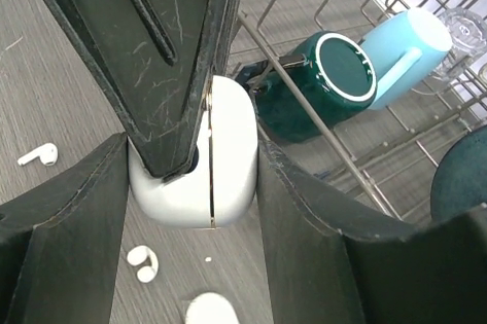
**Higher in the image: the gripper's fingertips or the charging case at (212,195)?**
The gripper's fingertips are higher in the image.

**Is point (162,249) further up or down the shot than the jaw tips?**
In the shot, point (162,249) appears further down.

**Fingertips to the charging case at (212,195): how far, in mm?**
About 25 mm straight-line.

